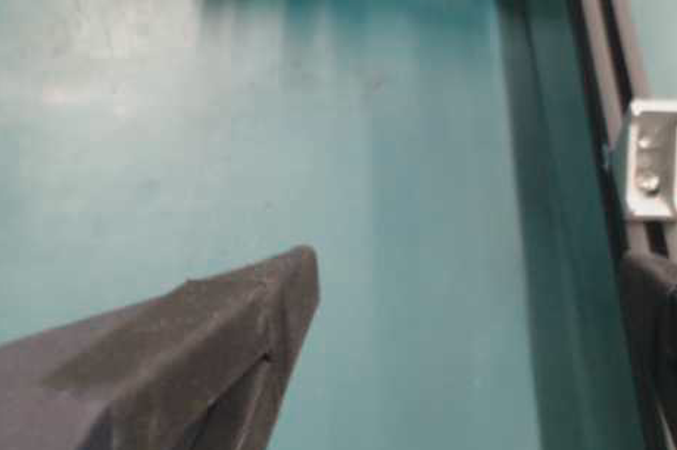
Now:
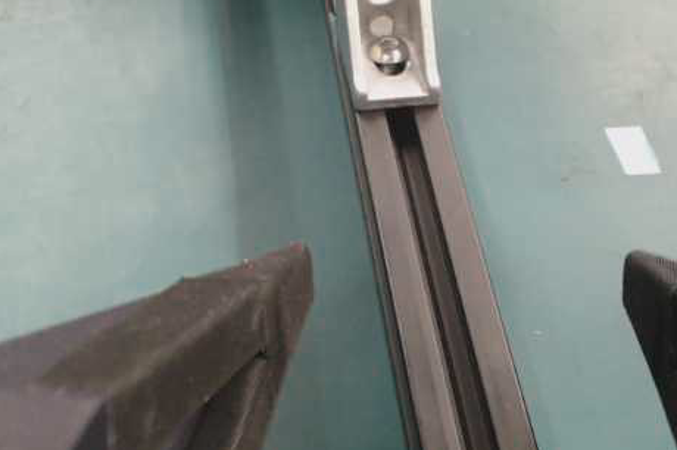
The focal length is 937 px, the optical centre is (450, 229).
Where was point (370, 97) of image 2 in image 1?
[635, 213]
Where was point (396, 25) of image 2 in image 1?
[654, 163]
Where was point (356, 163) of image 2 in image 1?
[620, 253]
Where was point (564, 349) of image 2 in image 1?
out of view
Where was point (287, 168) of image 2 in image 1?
[558, 242]
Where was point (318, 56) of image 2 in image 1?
[578, 160]
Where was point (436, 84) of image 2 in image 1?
out of view
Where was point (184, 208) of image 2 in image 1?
[491, 262]
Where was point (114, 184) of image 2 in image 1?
[444, 240]
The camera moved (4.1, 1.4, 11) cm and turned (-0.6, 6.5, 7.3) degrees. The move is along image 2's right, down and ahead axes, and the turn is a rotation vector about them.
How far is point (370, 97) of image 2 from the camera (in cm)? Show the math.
Same point in image 1: (635, 213)
Lens distortion: small
Without the rotation = (635, 213) rotated by (0.6, -6.5, -7.3) degrees = (523, 187)
Parallax in x = 523 − 370 = 153 px
Pixels from centre = 523 − 450 = 73 px
Depth = (focal length × move right − pixels from centre × move ahead) ÷ parallax = (937 × 4.1 − 73 × 11) ÷ 153 = (3841.7 − 803) ÷ 153 = 3038.7 ÷ 153 = 19.9 cm
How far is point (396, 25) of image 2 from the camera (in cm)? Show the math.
Same point in image 1: (654, 163)
Lens distortion: small
Without the rotation = (654, 163) rotated by (0.6, -6.5, -7.3) degrees = (535, 136)
Parallax in x = 535 − 396 = 139 px
Pixels from centre = 535 − 450 = 85 px
Depth = (focal length × move right − pixels from centre × move ahead) ÷ parallax = (937 × 4.1 − 85 × 11) ÷ 139 = (3841.7 − 935) ÷ 139 = 2906.7 ÷ 139 = 20.9 cm
